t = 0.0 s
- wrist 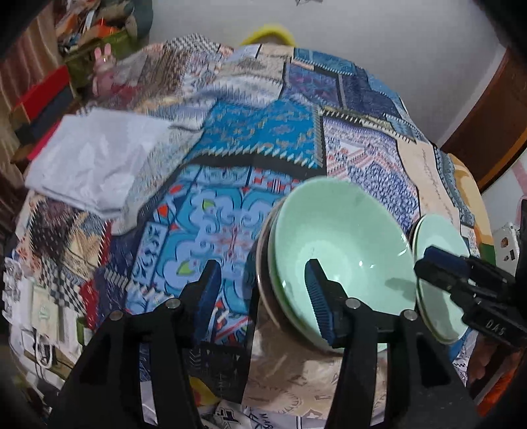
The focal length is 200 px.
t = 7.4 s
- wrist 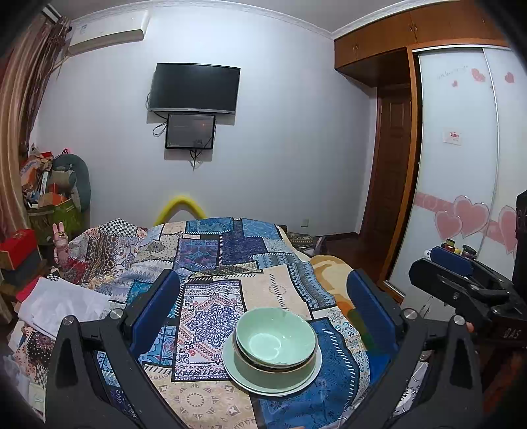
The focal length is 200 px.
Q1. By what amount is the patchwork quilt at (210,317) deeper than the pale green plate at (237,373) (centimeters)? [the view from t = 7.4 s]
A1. 16.9 cm

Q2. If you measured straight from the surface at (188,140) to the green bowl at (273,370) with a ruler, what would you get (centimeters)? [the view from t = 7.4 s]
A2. 160.6 cm

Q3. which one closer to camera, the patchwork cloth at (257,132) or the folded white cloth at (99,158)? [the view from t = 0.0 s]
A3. the patchwork cloth

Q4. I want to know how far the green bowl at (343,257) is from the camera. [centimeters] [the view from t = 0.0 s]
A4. 18.2 cm

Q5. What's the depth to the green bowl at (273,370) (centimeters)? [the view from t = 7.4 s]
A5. 25.0 cm

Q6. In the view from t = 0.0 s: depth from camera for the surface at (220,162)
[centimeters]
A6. 25.7 cm

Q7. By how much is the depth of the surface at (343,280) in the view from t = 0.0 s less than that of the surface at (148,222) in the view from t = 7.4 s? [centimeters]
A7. 144.0 cm

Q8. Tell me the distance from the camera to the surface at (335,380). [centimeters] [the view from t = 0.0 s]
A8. 13.2 cm

